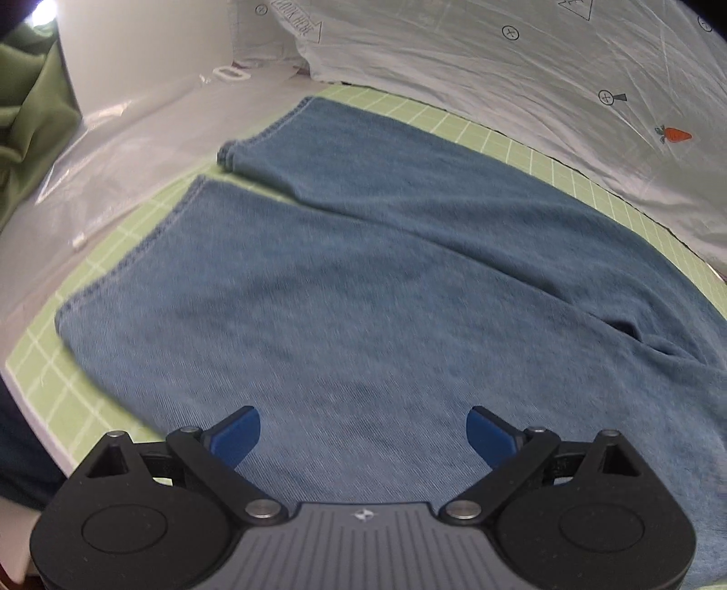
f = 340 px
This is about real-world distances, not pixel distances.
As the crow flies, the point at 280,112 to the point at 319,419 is 465 mm.
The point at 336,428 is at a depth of 192 mm.
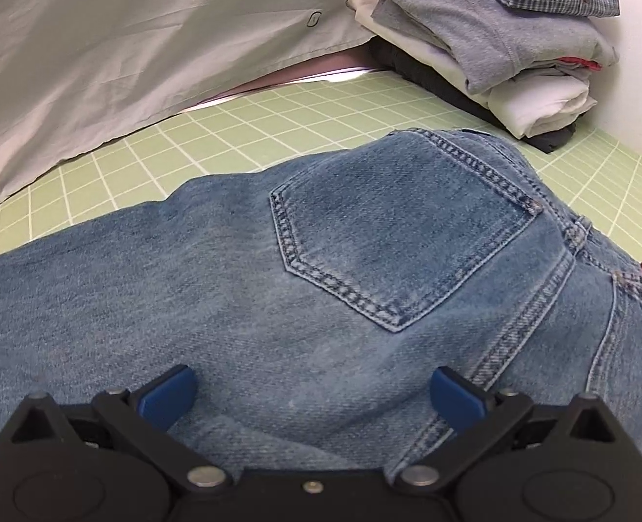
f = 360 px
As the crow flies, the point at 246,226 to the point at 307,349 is 97 mm.
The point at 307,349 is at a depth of 159 mm.
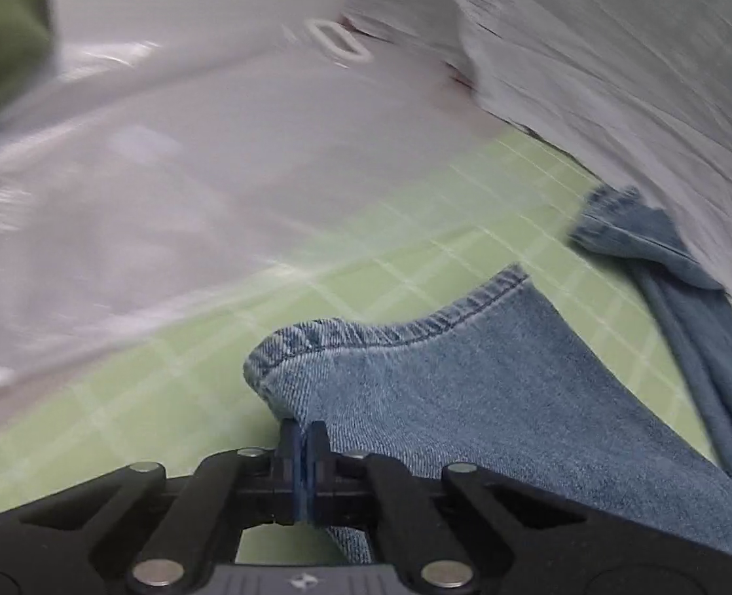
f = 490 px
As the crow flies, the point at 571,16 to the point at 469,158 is 257 mm.
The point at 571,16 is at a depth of 452 mm.
